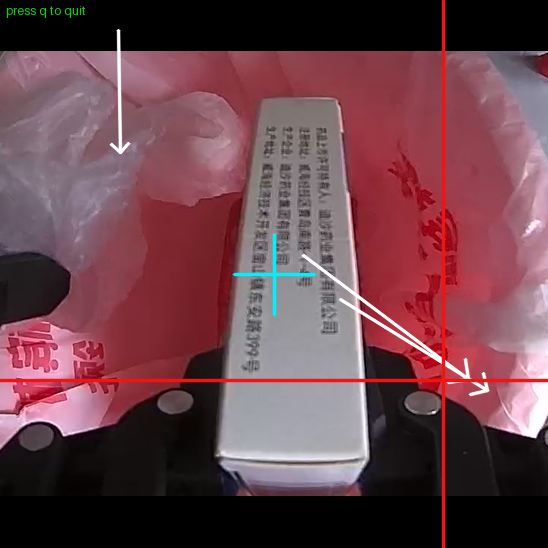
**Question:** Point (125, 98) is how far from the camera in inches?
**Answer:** Depth: 8.5 inches.

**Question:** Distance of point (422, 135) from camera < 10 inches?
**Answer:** yes

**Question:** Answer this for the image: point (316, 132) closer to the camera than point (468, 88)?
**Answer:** yes

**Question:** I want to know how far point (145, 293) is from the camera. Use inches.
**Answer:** The depth is 11.8 inches.

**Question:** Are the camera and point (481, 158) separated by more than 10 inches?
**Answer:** no

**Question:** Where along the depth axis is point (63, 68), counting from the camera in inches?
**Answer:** That's 7.1 inches.

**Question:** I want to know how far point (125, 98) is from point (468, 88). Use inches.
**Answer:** About 6.7 inches apart.

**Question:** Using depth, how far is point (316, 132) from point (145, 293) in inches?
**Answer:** Straight line: 9.0 inches.

